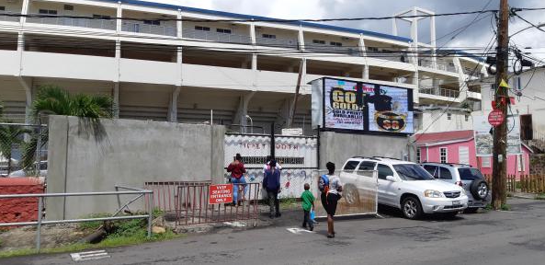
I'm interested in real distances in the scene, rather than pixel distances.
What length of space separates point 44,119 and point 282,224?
22.3 feet

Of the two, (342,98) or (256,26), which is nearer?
(342,98)

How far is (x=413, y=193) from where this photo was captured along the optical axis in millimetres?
12928

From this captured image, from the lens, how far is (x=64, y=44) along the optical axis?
33.2 metres

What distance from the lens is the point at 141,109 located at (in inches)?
1459

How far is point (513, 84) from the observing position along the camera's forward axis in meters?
39.6

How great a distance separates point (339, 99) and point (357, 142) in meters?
1.75

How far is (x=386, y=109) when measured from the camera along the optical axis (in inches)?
731

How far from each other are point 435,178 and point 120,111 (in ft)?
88.8

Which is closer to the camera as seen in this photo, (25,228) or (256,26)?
(25,228)

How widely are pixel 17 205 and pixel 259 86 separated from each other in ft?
88.8

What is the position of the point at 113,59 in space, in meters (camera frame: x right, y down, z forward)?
(-10.92, -5.02, 31.70)

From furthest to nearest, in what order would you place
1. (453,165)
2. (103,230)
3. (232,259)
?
(453,165) → (103,230) → (232,259)

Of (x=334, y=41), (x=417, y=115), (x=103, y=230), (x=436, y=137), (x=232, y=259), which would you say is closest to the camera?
(x=232, y=259)

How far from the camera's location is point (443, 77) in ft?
184

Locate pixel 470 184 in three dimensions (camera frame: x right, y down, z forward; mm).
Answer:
(6411, 1685, 14992)

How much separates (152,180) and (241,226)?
3318 millimetres

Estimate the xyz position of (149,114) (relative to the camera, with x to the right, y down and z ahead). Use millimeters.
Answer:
(-10100, -1469, 37863)

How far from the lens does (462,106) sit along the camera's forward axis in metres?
47.6

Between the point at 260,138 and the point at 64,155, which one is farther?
the point at 260,138

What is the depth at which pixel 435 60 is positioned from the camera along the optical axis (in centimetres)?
5564

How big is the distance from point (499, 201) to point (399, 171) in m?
4.86

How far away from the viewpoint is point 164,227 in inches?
409
